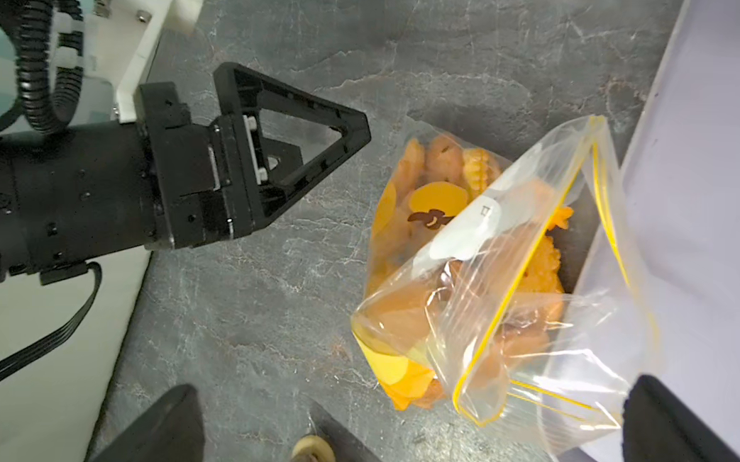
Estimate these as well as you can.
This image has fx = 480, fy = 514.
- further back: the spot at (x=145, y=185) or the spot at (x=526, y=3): the spot at (x=526, y=3)
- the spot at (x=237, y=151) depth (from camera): 0.198 m
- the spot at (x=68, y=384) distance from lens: 0.438 m
